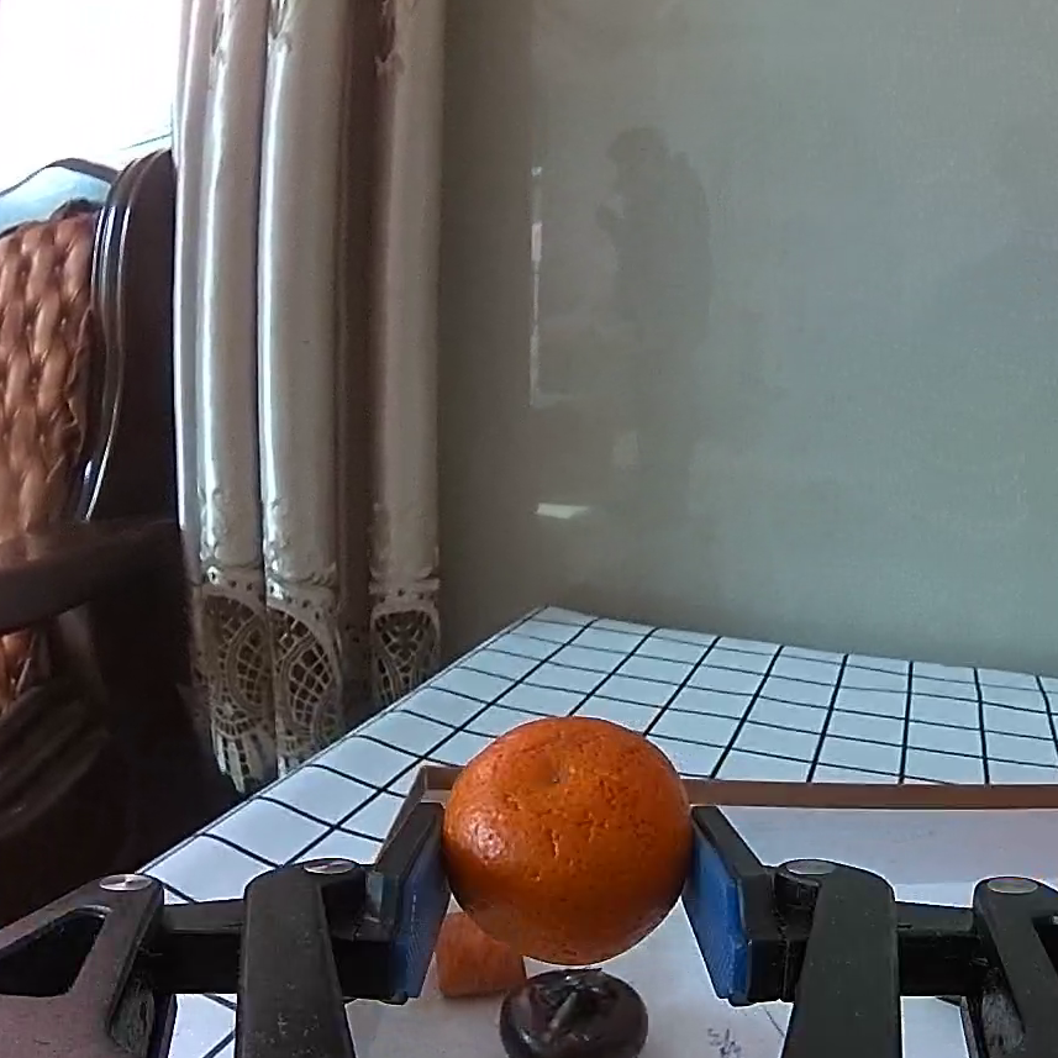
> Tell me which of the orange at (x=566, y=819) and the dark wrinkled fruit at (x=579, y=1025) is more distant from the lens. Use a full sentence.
Between the orange at (x=566, y=819) and the dark wrinkled fruit at (x=579, y=1025), the object deeper in the scene is the dark wrinkled fruit.
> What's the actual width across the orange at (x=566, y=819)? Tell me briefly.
The width of the orange at (x=566, y=819) is 37 mm.
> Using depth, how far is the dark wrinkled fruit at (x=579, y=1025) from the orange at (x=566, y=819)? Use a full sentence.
The real-world distance between the dark wrinkled fruit at (x=579, y=1025) and the orange at (x=566, y=819) is approximately 149 mm.
